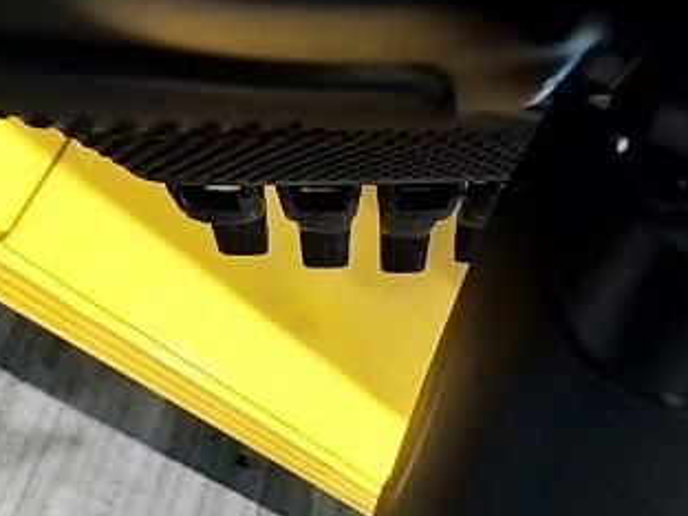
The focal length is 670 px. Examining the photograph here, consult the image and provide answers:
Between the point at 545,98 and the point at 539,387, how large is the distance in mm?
31

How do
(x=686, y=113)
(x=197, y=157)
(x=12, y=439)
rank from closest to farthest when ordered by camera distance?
1. (x=686, y=113)
2. (x=197, y=157)
3. (x=12, y=439)

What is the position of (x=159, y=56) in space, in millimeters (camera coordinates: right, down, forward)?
(-17, -18, 63)

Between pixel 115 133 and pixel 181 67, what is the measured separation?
1.9 cm

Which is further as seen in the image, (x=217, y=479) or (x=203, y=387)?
(x=217, y=479)

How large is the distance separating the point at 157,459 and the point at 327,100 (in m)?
0.640

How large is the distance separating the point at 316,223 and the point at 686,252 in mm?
85

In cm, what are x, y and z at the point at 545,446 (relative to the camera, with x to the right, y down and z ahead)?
(2.3, 2.1, 7.3)

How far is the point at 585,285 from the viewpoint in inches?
2.66

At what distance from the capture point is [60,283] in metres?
0.421

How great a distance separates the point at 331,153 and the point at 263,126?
1.1 centimetres

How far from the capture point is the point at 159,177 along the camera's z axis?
0.094 metres

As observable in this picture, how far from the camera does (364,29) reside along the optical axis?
59 mm

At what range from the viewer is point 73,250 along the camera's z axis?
43.2 centimetres

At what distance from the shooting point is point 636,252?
0.064 m

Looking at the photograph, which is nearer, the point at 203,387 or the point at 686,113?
the point at 686,113

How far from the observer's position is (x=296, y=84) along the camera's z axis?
0.215ft

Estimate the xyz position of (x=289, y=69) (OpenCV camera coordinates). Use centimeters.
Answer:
(-0.5, -1.7, 6.4)

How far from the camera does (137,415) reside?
0.649 m

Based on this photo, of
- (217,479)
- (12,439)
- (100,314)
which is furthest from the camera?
(217,479)

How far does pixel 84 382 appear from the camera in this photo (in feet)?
2.051

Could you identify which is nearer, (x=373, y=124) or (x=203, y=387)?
(x=373, y=124)

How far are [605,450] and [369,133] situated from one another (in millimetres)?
44
